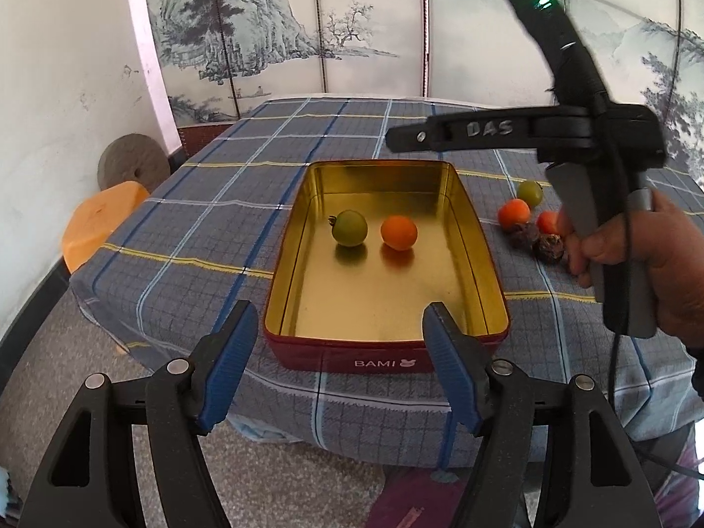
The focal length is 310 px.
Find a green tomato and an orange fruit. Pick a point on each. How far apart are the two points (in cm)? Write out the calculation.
Green tomato: pixel (350, 226), depth ≈ 30.1 cm
Orange fruit: pixel (399, 231), depth ≈ 29.5 cm
Offset across the image ≈ 4.9 cm
Depth offset = 30.1 − 29.5 = 0.6 cm
Total distance = √(offset across the image² + depth offset²) = √(4.9² + 0.6²) = 4.9 cm
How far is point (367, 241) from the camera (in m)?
0.326
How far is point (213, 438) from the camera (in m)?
0.656
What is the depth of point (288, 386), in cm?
21.6
